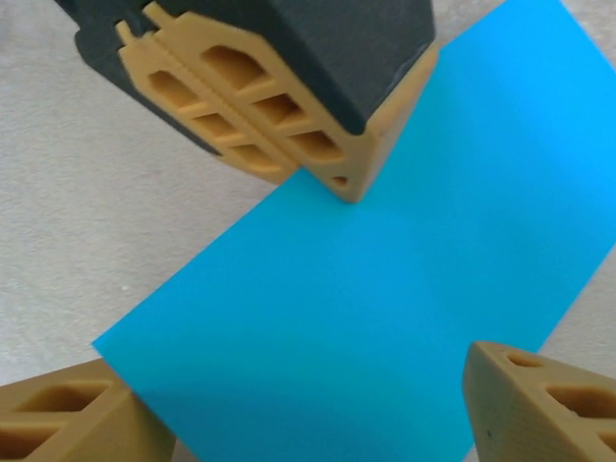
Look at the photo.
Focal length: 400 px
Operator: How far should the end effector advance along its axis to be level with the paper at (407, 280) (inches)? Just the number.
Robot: 0.9
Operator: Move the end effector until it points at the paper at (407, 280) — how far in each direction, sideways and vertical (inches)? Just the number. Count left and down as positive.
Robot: -0.9, -0.3
